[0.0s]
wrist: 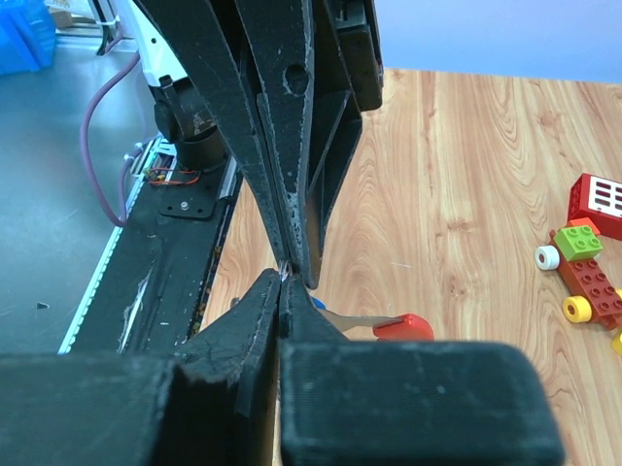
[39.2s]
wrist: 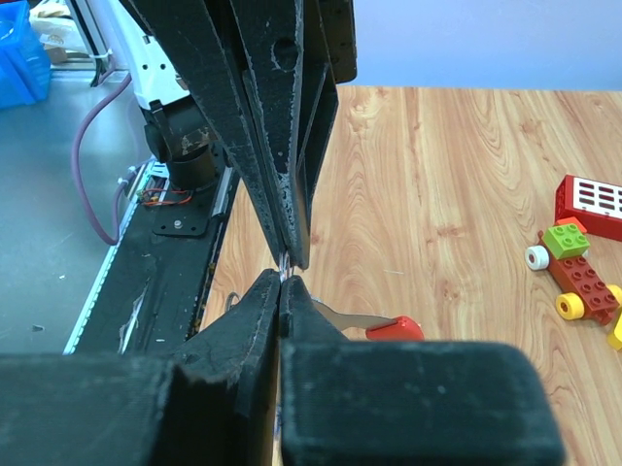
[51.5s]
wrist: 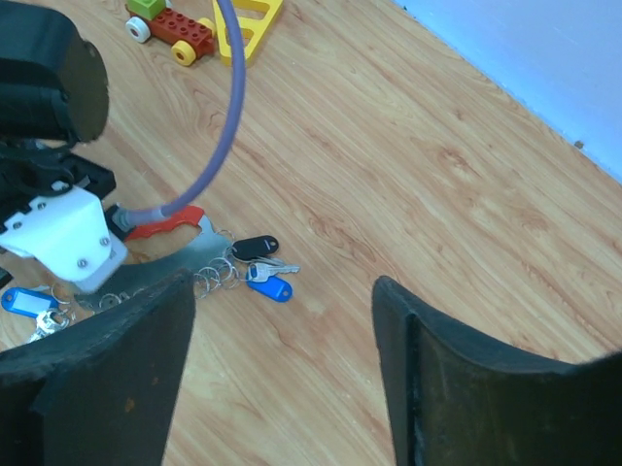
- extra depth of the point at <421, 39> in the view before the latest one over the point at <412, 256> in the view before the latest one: 20.3 cm
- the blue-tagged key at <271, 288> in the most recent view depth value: 41.0 cm
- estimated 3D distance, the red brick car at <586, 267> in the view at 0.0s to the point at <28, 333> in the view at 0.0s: 60.6 cm
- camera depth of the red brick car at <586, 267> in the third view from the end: 45.7 cm
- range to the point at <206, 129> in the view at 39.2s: 49.5 cm
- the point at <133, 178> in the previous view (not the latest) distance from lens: 59.9 cm
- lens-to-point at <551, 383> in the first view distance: 41.4 cm
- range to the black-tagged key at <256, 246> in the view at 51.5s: 42.1 cm
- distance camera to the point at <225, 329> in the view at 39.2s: 9.1 cm
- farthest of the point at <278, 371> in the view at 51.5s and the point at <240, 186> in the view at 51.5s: The point at <240, 186> in the view at 51.5s
